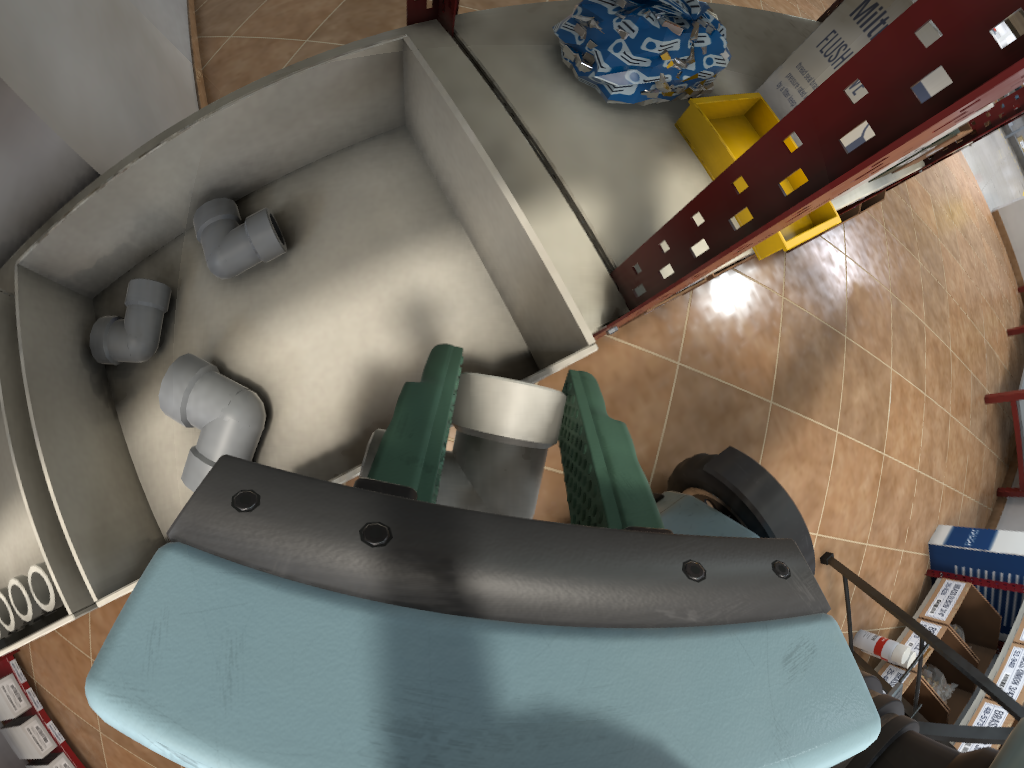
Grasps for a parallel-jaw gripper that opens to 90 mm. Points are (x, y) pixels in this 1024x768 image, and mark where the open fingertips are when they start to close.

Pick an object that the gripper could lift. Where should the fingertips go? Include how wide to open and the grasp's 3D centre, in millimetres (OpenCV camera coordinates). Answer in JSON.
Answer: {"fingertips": [[202, 272], [300, 232]], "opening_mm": 82, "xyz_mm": [-190, -96, 263]}

